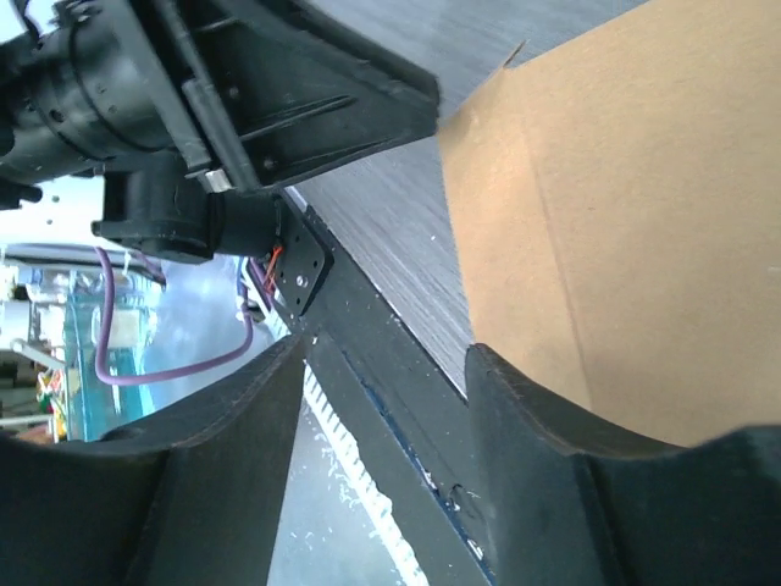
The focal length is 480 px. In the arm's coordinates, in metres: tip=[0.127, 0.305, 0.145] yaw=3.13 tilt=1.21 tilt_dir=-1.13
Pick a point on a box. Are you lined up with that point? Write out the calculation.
Box: at (611, 165)
Going straight down, the gripper lands at: (584, 352)
Gap right in the picture: about 0.019 m
Gap up in the picture: about 0.088 m
Picture right, in the arm's axes = (cos(yaw), sin(yaw)) = (cos(3.13), sin(3.13)) = (-1.000, 0.012)
Picture up, in the arm's axes = (-sin(yaw), cos(yaw)) = (-0.012, -1.000)
Move = gap right * picture right + gap up * picture up = 0.019 * (-1.000, 0.012) + 0.088 * (-0.012, -1.000) = (-0.020, -0.088) m
Target = tip + move = (0.127, 0.305) + (-0.020, -0.088) = (0.107, 0.217) m
Length of the move = sqrt((-0.020)^2 + (-0.088)^2) = 0.090 m
Lined up (within 0.02 m)? 0.090 >= 0.02, so no
